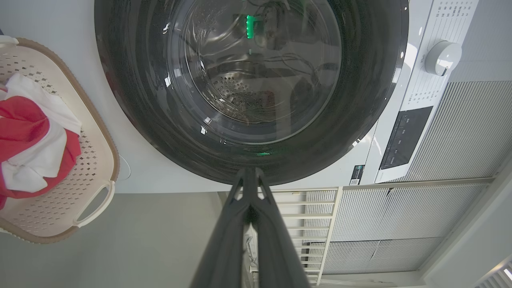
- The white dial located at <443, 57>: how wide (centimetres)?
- roughly 5.2 centimetres
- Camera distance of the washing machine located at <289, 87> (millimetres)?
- roughly 378 millimetres
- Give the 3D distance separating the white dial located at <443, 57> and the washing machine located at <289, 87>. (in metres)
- roughly 0.269 metres
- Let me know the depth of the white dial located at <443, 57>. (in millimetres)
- roughly 323 millimetres
